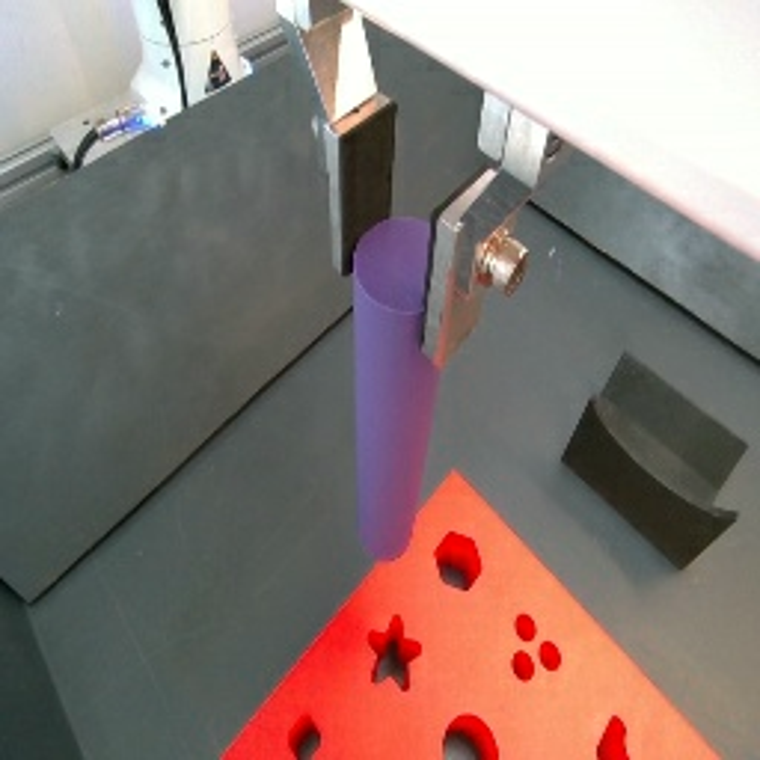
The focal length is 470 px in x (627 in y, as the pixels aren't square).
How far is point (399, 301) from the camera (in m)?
0.146
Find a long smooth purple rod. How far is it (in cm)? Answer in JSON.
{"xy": [387, 402], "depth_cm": 17.3}
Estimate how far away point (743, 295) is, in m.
0.486
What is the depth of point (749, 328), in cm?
49.2
